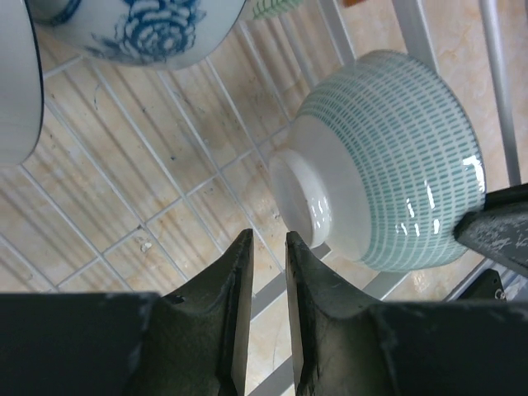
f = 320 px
### How broad is the green-patterned bowl at (x=378, y=173)? Tell me briefly.
Edge to edge, the green-patterned bowl at (x=378, y=173) spans 8.2 centimetres.

### Can you tell me whether the dish rack or the green-patterned bowl at (x=378, y=173) is closer to the camera? Answer in a sentence.
Between the green-patterned bowl at (x=378, y=173) and the dish rack, the nearer to the camera turns out to be the green-patterned bowl.

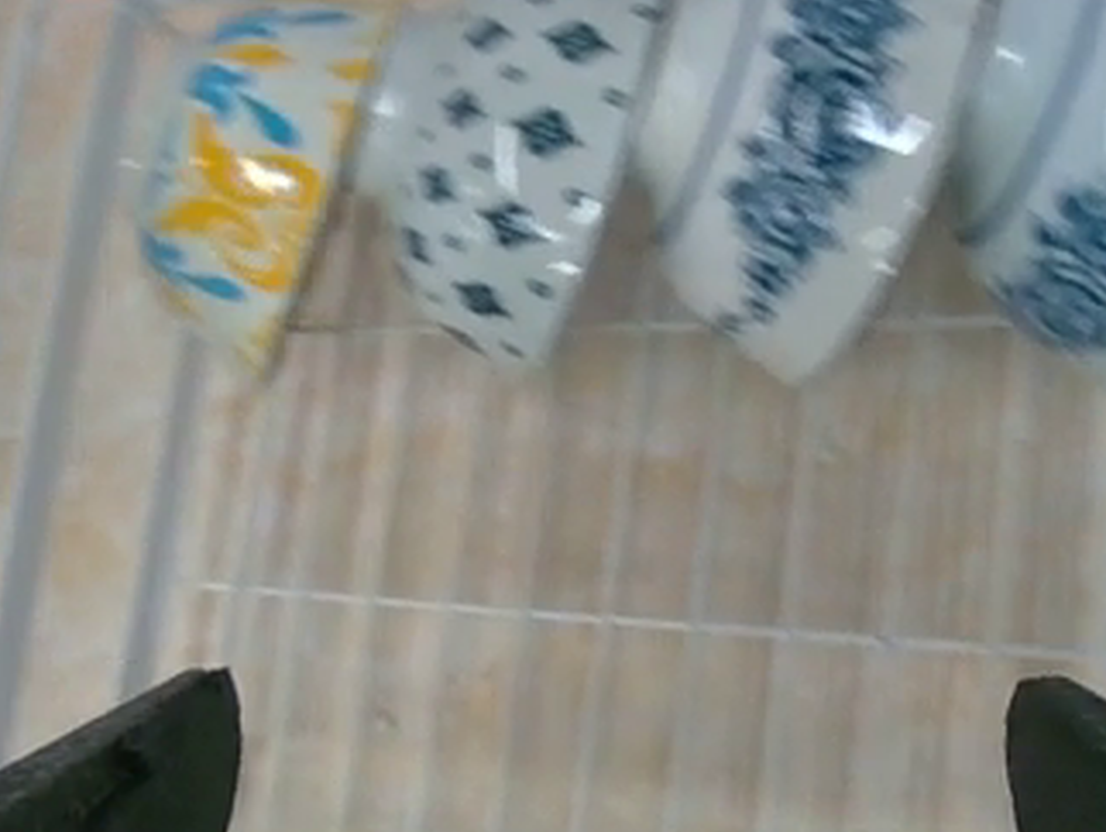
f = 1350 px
### Can you tell me whether the yellow-flowered bowl at (x=255, y=139) or the dish rack is closer to the camera? Answer in a sentence.
Between the dish rack and the yellow-flowered bowl at (x=255, y=139), the nearer to the camera turns out to be the yellow-flowered bowl.

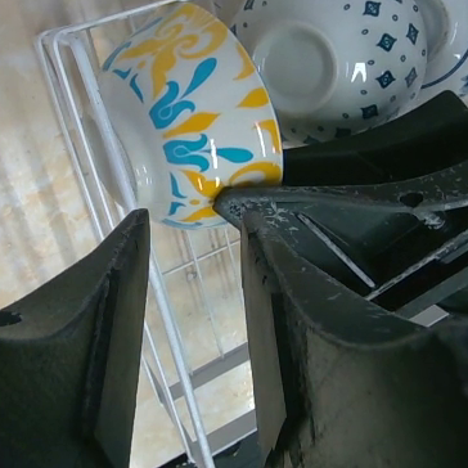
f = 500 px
### Can you tell me whether the dish rack or the bowl at (x=184, y=97) is closer to the camera? Answer in a sentence.
Between the bowl at (x=184, y=97) and the dish rack, the nearer to the camera turns out to be the bowl.

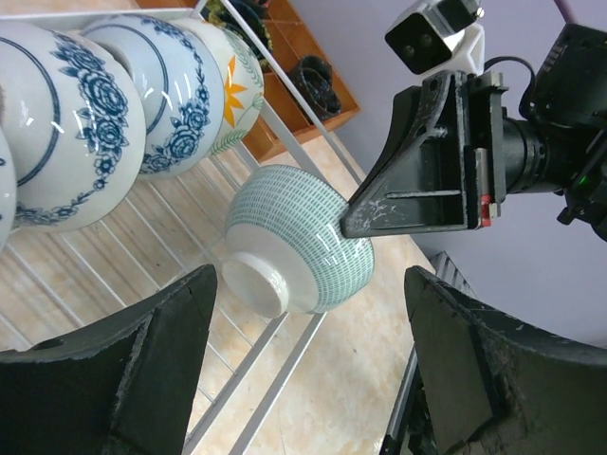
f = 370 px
### Can you tell me whether the dish rack or the green-patterned bowl is closer to the camera? Answer in a sentence.
Between the green-patterned bowl and the dish rack, the nearer to the camera turns out to be the green-patterned bowl.

